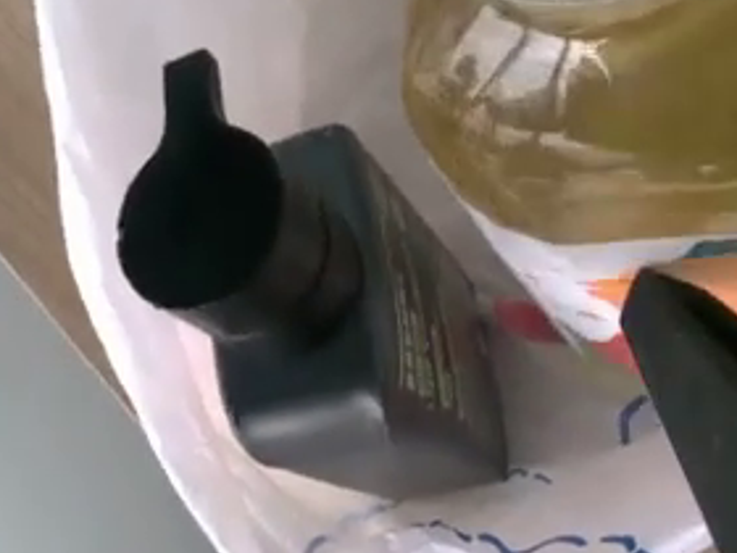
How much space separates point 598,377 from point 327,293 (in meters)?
0.098

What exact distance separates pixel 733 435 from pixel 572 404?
0.122 m

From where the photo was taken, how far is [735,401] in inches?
3.97

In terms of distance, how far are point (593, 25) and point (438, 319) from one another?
10.4cm

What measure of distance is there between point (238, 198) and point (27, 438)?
4.070 feet

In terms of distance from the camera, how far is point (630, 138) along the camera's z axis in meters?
0.107

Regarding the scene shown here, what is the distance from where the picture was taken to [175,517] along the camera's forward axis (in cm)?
112.3

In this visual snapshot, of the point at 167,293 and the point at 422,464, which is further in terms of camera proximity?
the point at 422,464

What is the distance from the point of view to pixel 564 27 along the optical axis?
0.316 feet

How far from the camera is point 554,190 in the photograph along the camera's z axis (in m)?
0.116

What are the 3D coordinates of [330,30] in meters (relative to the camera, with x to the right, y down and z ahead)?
(-0.014, -0.080, 0.292)

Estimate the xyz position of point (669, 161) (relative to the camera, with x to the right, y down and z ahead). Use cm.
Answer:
(3.4, -1.3, 10.8)

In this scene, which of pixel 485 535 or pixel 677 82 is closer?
pixel 677 82

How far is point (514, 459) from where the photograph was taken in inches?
8.67

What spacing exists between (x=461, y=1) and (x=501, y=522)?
129 millimetres

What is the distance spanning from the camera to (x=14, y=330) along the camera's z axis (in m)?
1.313

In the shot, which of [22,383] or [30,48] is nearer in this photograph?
[30,48]

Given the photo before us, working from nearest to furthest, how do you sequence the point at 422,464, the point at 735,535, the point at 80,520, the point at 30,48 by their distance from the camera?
the point at 735,535 → the point at 422,464 → the point at 30,48 → the point at 80,520

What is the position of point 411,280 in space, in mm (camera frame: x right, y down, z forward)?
(8, 1, 182)

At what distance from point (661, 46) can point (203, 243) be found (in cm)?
6.8

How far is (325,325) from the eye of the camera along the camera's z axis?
0.504 ft

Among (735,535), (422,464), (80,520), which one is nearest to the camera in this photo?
(735,535)

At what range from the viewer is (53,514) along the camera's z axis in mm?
1181
